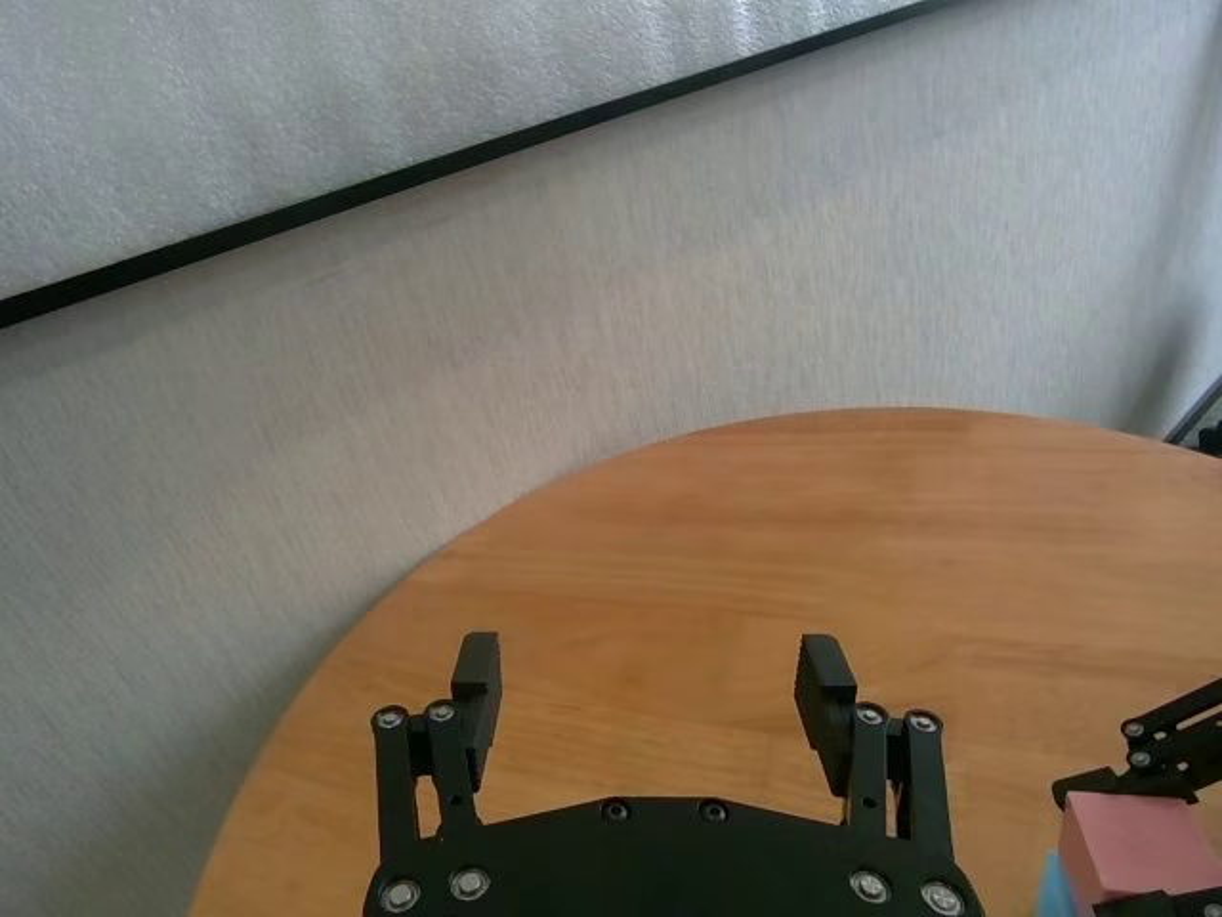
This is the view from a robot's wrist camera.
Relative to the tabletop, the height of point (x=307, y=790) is 0.0 cm.
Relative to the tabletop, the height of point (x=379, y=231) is 21.7 cm.
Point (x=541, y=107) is 25.7 cm above the tabletop.
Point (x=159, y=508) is 12.0 cm above the tabletop.
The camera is 29.0 cm above the tabletop.
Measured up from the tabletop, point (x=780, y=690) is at 0.0 cm.
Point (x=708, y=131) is 20.2 cm above the tabletop.
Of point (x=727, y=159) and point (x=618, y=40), point (x=618, y=40) is higher.
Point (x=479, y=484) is 2.7 cm above the tabletop.
